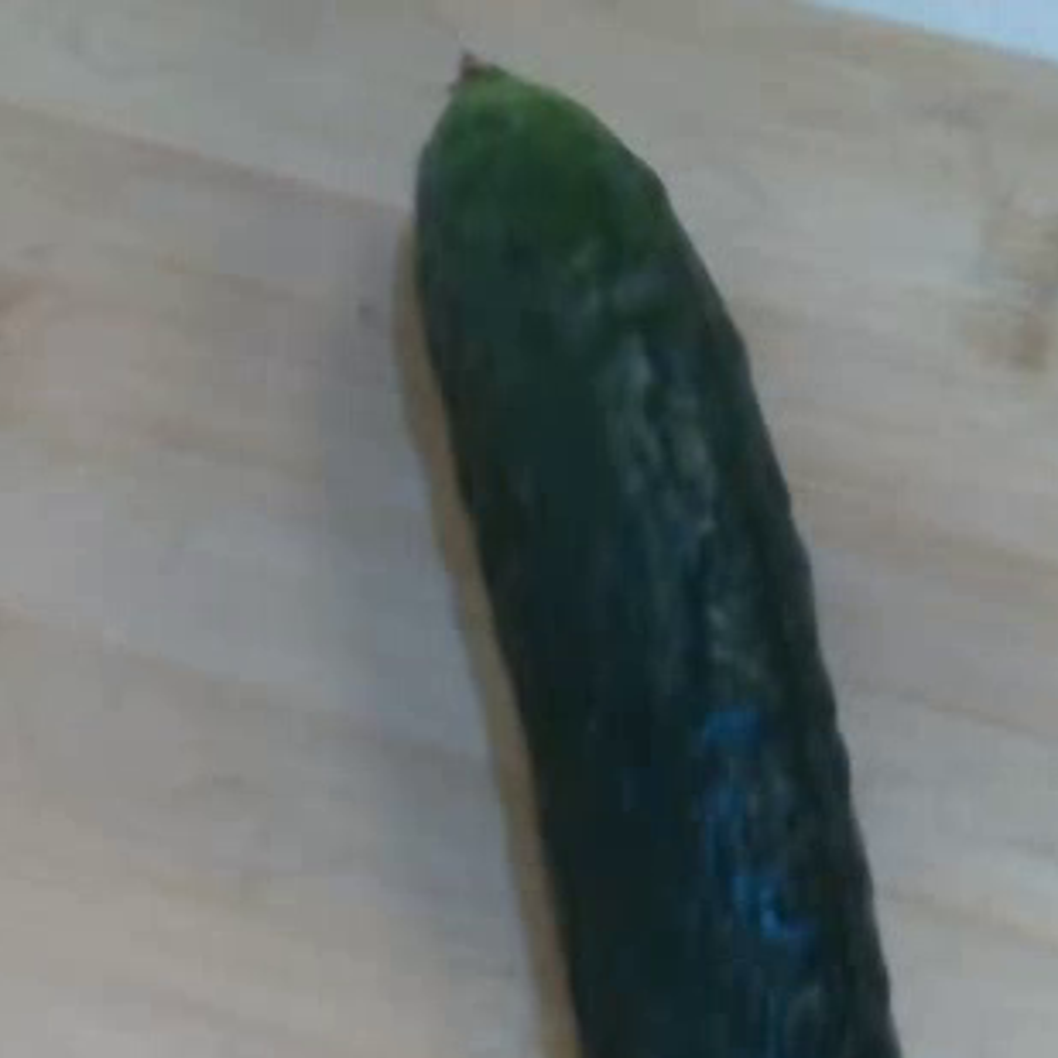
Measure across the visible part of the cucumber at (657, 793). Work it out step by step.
Real size ≈ 4.0 cm
Opposite edges: (540, 819), (845, 754)
Size in pixels = √((845 - 540)² + (819 - 754)²) = 312 px
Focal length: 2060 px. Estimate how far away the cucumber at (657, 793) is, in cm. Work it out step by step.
Depth = focal length · real size / size in pixels = 2060 · 4.0 / 312 = 26.4 cm
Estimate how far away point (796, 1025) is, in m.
0.249
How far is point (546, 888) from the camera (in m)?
0.295
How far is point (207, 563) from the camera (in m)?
0.312
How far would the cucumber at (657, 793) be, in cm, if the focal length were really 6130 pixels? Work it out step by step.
Depth = focal length · real size / size in pixels = 6130 · 4.0 / 312 = 78.6 cm
